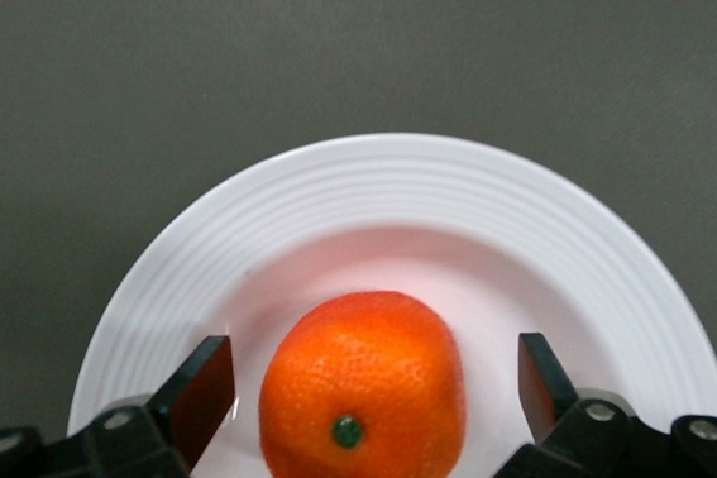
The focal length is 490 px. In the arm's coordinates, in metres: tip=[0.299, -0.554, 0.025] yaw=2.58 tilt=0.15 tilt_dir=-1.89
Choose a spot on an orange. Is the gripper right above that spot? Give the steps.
Orange: pixel (363, 400)
Spot straight below the gripper: (377, 366)
Error right in the picture ~ -0.001 m
Error up in the picture ~ -0.001 m
Picture right, in the arm's axes = (cos(yaw), sin(yaw)) = (cos(2.58), sin(2.58)) = (-0.846, 0.533)
Picture up, in the arm's axes = (-sin(yaw), cos(yaw)) = (-0.533, -0.846)
Move = error right * picture right + error up * picture up = -0.001 * (-0.846, 0.533) + (-0.001) * (-0.533, -0.846) = (0.001, 0.000) m
New position = tip + move = (0.299, -0.554) + (0.001, 0.000) = (0.300, -0.554) m
Length of the move = sqrt(0.001**2 + 0.000**2) = 0.001 m
Lined up (within 0.02 m)? 0.001 < 0.02, so yes
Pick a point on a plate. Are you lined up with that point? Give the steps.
Plate: pixel (462, 225)
Spot straight below the gripper: (377, 366)
Error right in the picture ~ 0.030 m
Error up in the picture ~ 0.046 m
Picture right, in the arm's axes = (cos(yaw), sin(yaw)) = (cos(2.58), sin(2.58)) = (-0.846, 0.533)
Picture up, in the arm's axes = (-sin(yaw), cos(yaw)) = (-0.533, -0.846)
Move = error right * picture right + error up * picture up = 0.030 * (-0.846, 0.533) + 0.046 * (-0.533, -0.846) = (-0.050, -0.023) m
New position = tip + move = (0.299, -0.554) + (-0.050, -0.023) = (0.249, -0.577) m
Length of the move = sqrt((-0.050)**2 + (-0.023)**2) = 0.055 m
Lined up (within 0.02 m)? 0.055 >= 0.02, so no
